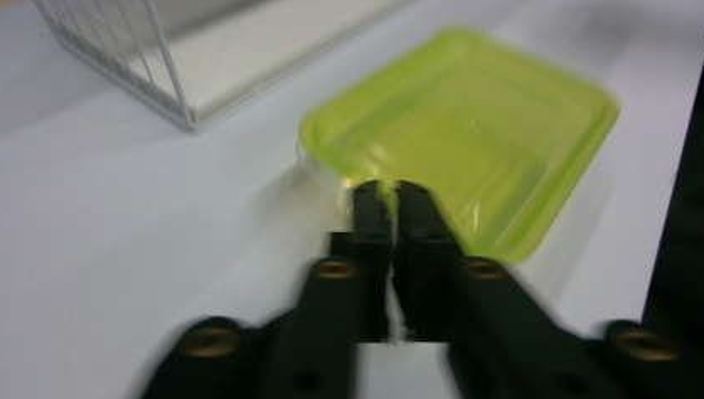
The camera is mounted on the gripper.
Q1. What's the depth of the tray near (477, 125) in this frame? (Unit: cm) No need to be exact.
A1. Depth: 24 centimetres.

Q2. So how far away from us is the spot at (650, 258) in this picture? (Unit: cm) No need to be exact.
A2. Estimated at 19 centimetres.

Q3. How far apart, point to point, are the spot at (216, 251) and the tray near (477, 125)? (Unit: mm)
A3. My estimate is 174 millimetres.

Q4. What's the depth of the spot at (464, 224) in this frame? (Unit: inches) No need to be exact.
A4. The camera is 8 inches from the spot at (464, 224).

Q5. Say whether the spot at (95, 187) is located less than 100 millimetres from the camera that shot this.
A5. no

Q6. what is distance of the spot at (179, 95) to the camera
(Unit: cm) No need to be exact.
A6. It's 21 centimetres away.

